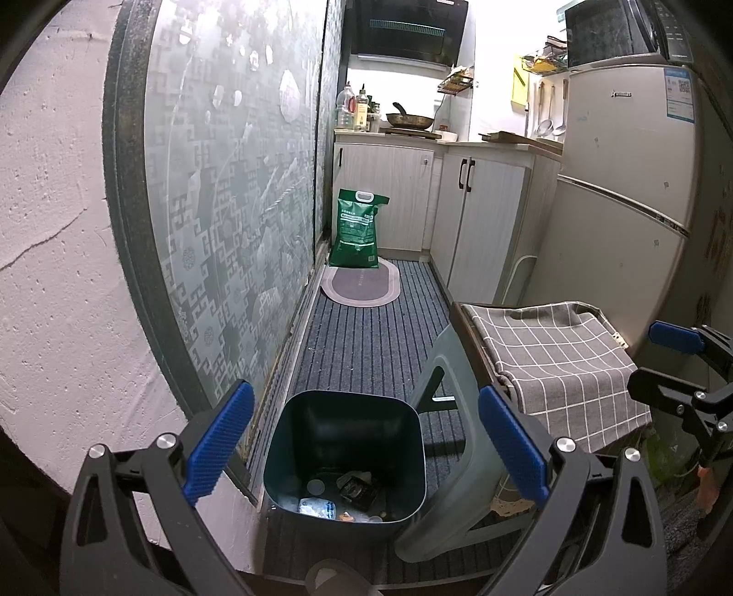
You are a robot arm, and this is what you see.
Input: Is the surface at column 430, row 347 at less than 180 centimeters from the camera? (Y/N)
Output: Y
Input: does the surface at column 443, row 101 sit closer to the lens than the surface at column 293, row 131 does
(Y/N)
Output: N
Input: Tell me the distance from the camera to the surface at column 413, row 192. Report lengths in centimeters.
Output: about 144.7 centimeters
Input: For this image, determine the depth of the surface at column 417, row 459. Report lengths in centimeters.
Output: about 38.0 centimeters
